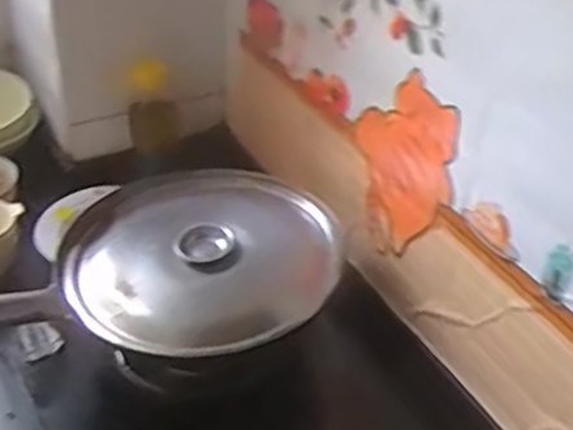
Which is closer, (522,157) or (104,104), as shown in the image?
(522,157)

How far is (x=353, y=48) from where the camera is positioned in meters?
1.010

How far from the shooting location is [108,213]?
3.610ft

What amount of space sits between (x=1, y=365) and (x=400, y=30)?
2.175ft

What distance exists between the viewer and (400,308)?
1.075m

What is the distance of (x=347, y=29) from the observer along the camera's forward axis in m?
1.012

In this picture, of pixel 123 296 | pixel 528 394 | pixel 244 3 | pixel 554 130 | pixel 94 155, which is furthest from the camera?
pixel 94 155

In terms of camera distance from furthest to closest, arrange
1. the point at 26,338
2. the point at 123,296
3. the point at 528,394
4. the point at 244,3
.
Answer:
the point at 244,3 > the point at 26,338 > the point at 123,296 > the point at 528,394

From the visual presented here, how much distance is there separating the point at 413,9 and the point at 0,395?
695 mm

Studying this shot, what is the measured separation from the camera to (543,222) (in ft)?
2.651

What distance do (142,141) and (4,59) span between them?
0.292 meters

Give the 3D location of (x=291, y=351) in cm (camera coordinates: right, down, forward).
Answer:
(0.6, 18.0, 108.1)

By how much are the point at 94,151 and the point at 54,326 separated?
0.388 m

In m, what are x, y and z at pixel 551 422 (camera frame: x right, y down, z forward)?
(0.290, 0.227, 0.886)

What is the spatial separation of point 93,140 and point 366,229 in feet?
1.672

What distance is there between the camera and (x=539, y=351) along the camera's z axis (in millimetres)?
858

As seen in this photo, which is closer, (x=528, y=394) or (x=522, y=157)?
(x=522, y=157)

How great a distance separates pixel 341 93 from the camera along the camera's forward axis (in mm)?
1081

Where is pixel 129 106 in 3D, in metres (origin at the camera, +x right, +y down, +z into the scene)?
(-0.246, -0.171, 1.299)

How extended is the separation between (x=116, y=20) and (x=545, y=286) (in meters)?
0.800

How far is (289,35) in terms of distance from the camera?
1189 mm

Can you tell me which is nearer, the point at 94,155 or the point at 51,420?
the point at 51,420

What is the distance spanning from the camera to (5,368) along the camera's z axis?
1080 mm
